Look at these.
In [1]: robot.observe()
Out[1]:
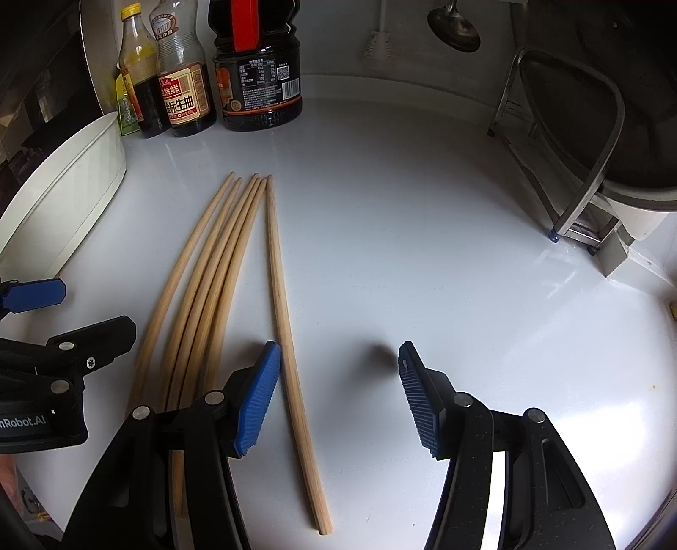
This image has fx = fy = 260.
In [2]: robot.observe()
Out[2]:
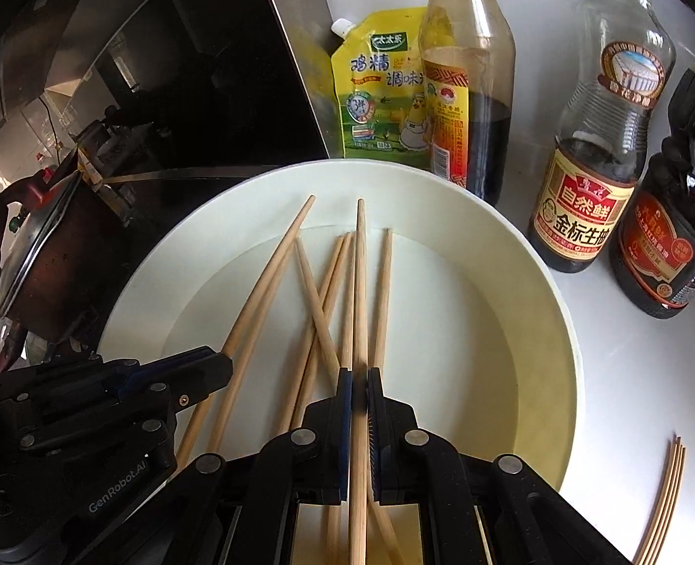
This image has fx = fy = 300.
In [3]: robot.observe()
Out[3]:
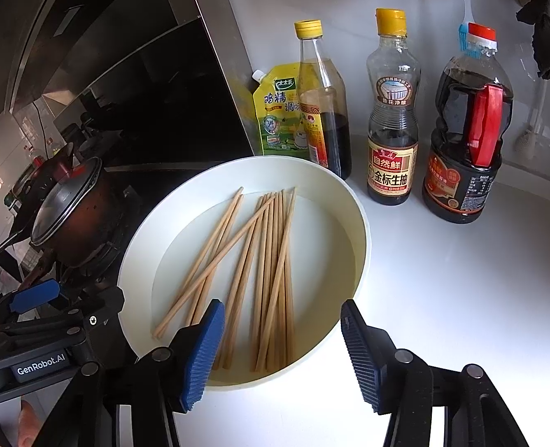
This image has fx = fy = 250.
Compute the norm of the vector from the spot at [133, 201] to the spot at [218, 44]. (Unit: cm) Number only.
31.3
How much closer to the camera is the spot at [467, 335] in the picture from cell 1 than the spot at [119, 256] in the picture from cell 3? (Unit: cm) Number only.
22.4
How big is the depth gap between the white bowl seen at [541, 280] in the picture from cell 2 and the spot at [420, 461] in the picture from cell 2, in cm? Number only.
5.1
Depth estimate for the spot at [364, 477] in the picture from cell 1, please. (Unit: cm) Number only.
9.5
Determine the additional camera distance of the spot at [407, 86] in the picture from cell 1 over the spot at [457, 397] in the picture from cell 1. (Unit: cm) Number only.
20.4
